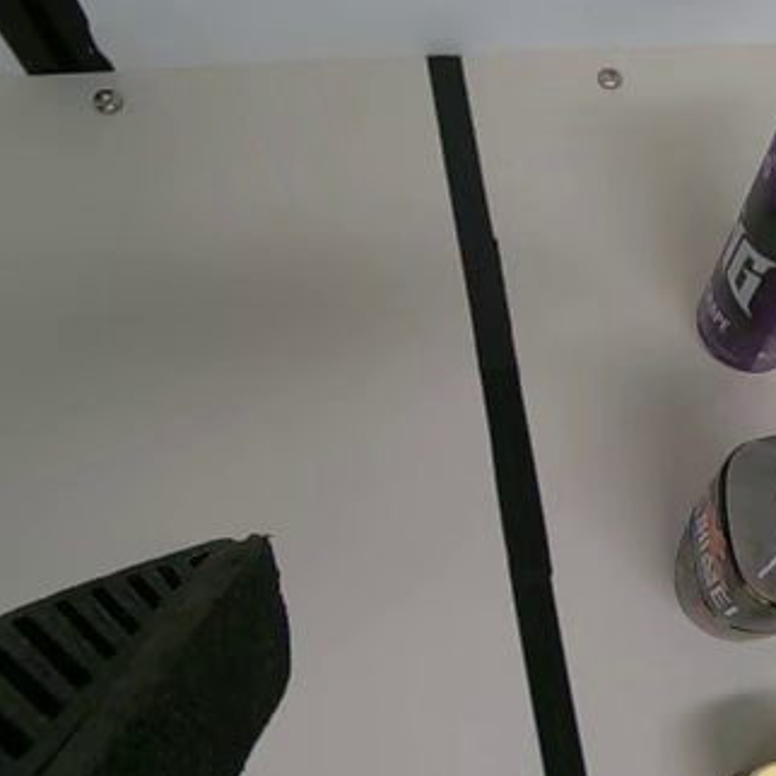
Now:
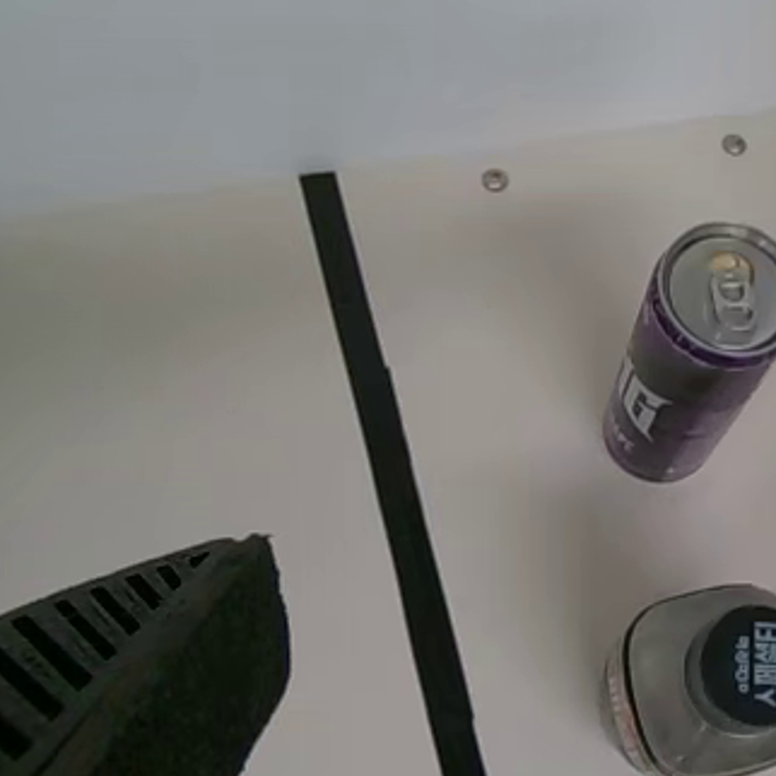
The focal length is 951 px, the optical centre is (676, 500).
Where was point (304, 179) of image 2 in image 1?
[432, 59]
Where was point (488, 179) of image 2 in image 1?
[603, 77]
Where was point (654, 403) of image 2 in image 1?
[760, 268]
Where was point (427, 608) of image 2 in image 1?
[516, 463]
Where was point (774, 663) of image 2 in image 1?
out of view
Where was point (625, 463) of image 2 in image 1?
[717, 349]
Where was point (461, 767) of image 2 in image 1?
[536, 615]
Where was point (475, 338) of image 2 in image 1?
[581, 221]
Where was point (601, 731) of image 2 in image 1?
[674, 598]
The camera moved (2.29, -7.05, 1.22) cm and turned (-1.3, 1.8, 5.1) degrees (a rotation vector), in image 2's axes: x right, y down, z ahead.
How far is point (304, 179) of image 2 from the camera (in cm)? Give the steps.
Match in image 1: (432, 59)
Lens distortion: small
With the camera's turn undone = (432, 59) rotated by (1.3, -1.8, -5.1) degrees = (357, 54)
Parallax in y = 54 - 179 = -125 px
Pixels from centre = 54 - 500 = -446 px
Depth = (focal length * move down - pixels from centre * move ahead) / parallax = (951 * (-7.05) - (-446) * 1.22) / (-125) = (-6704.55 - (-544.12)) / (-125) = -6160.43 / (-125) = 49.3 cm
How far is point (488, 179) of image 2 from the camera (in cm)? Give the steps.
Match in image 1: (603, 77)
Lens distortion: small
With the camera's turn undone = (603, 77) rotated by (1.3, -1.8, -5.1) degrees = (533, 59)
Parallax in y = 59 - 179 = -120 px
Pixels from centre = 59 - 500 = -441 px
Depth = (focal length * move down - pixels from centre * move ahead) / parallax = (951 * (-7.05) - (-441) * 1.22) / (-120) = (-6704.55 - (-538.02)) / (-120) = -6166.53 / (-120) = 51.4 cm
